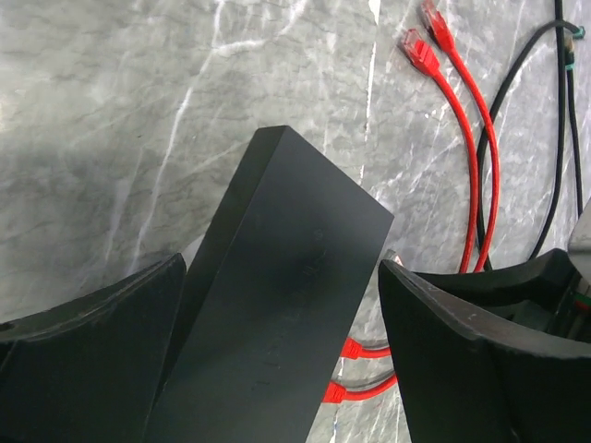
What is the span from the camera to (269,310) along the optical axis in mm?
172

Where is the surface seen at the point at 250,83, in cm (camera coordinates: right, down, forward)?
(-2.2, -7.0, 17.8)

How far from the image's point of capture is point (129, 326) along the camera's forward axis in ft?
0.337

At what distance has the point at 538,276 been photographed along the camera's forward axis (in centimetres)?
17.2

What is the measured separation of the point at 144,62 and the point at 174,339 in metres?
0.116

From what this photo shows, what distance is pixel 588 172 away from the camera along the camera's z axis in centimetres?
59.4

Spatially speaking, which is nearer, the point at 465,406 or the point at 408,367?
the point at 465,406

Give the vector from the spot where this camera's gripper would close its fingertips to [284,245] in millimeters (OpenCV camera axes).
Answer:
(1, -7, 23)

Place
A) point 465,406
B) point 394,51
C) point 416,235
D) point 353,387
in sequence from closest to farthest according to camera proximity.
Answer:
point 465,406 < point 394,51 < point 353,387 < point 416,235

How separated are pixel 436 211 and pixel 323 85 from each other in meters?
0.157

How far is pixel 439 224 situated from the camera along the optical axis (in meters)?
0.309

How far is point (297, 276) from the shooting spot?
180 millimetres

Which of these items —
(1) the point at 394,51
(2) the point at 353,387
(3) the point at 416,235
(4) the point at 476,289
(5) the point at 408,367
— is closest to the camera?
(5) the point at 408,367

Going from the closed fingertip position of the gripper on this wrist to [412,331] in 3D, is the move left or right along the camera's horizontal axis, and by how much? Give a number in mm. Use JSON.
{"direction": "right", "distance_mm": 41}

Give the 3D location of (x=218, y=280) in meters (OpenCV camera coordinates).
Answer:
(-0.032, 0.024, 0.152)

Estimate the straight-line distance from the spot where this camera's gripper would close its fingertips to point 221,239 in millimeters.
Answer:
31

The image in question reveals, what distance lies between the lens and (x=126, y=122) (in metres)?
0.145

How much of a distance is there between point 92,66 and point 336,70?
5.16 inches

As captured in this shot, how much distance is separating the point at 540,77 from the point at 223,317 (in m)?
0.453

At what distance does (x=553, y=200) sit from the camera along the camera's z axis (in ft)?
1.579

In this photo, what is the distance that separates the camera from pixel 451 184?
313 millimetres

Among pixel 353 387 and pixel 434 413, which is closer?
pixel 434 413

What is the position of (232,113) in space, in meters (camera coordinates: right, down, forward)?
(-0.030, -0.053, 0.175)

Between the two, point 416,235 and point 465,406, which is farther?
point 416,235

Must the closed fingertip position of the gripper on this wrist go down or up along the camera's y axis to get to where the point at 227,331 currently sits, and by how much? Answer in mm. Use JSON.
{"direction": "down", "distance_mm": 30}

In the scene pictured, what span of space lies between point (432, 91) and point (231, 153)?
18.4cm

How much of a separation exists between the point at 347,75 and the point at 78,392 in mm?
206
